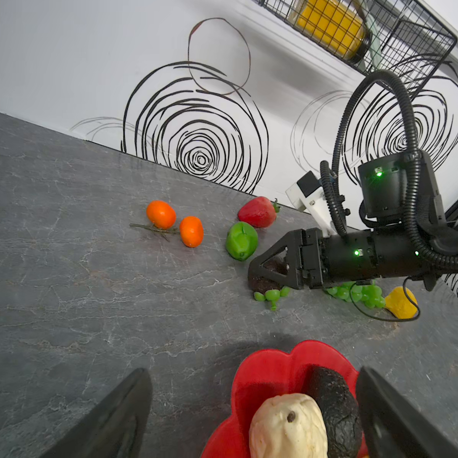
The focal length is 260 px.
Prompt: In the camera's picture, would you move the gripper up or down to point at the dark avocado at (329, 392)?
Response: Camera frame says down.

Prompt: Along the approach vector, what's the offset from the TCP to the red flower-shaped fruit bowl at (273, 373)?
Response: 11.3 cm.

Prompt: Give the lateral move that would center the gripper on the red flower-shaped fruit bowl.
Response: I'd say 2.1 cm to the right.

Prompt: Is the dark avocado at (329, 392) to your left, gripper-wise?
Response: no

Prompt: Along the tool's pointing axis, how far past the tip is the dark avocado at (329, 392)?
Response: Estimated 9.9 cm.

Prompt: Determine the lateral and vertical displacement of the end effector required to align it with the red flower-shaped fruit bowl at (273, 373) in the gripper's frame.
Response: Move 2.1 cm to the right and 14.9 cm down.

